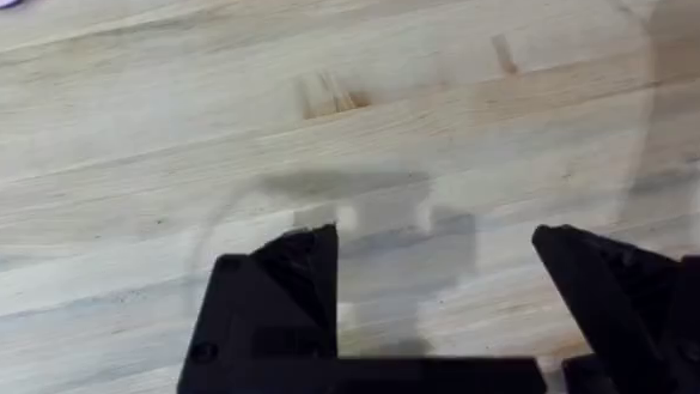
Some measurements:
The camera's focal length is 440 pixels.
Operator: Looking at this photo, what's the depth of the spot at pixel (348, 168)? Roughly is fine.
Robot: 48 cm
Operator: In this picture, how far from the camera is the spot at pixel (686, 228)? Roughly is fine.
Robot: 49 cm
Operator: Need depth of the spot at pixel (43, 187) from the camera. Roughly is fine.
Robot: 46 cm
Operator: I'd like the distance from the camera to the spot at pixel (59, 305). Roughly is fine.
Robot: 46 cm
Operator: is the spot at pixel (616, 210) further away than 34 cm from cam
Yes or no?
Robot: yes
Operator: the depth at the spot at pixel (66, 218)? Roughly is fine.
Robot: 46 cm
